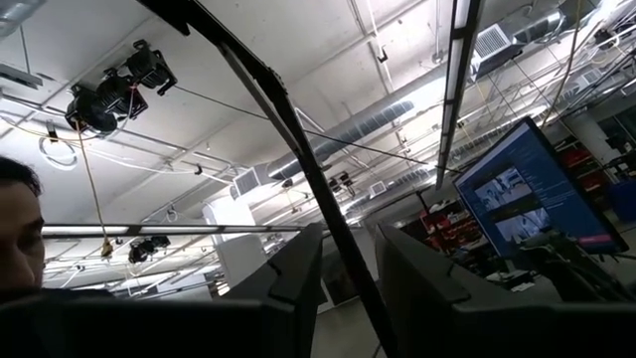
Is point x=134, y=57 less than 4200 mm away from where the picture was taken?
Yep
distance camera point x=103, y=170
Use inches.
Maybe 150.1 in.
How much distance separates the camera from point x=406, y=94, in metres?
About 4.267 m.
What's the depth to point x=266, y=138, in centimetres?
It's about 461.6 cm away.
